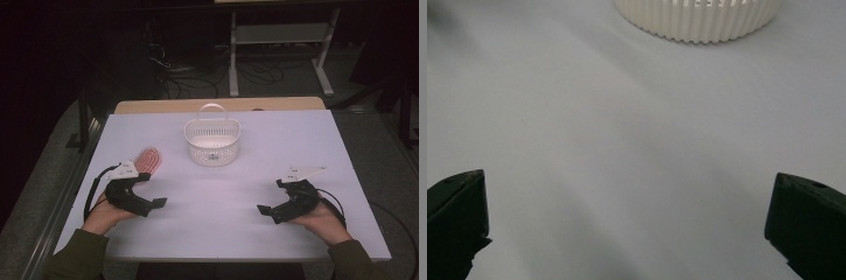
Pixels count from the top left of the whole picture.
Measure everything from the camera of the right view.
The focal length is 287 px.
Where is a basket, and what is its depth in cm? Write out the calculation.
Pixel: (696, 16)
Edges: (629, 21), (769, 21)
Span in the image = 769 − 629 = 140 px
Actual span ≈ 10.6 cm
Distance = focal length × actual span / span in the image = 287 × 10.6 / 140 = 21.7 cm
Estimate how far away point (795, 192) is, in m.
0.078
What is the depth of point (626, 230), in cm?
14.9
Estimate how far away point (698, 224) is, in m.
0.146
